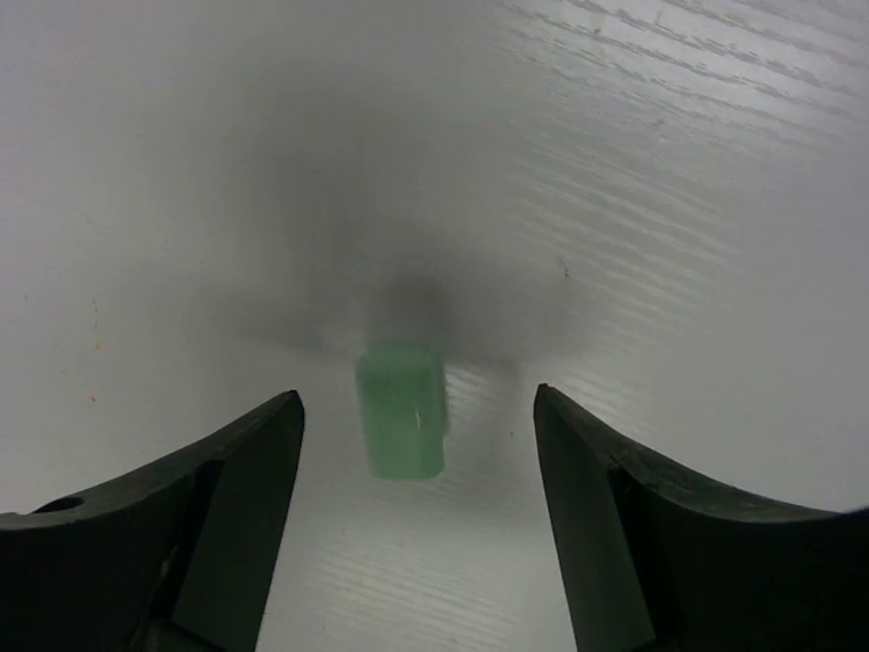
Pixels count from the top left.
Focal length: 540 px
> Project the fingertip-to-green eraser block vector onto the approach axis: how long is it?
around 1.0 cm
